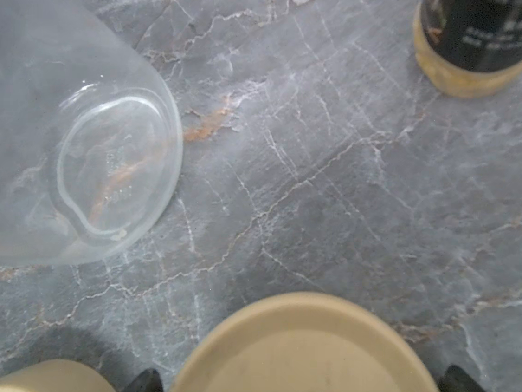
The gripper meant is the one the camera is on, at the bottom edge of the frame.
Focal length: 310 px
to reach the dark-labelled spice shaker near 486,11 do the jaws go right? Yes
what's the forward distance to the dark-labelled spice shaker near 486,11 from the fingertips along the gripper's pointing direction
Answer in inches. Approximately 1.0 in
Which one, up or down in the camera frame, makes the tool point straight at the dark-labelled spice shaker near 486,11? Up
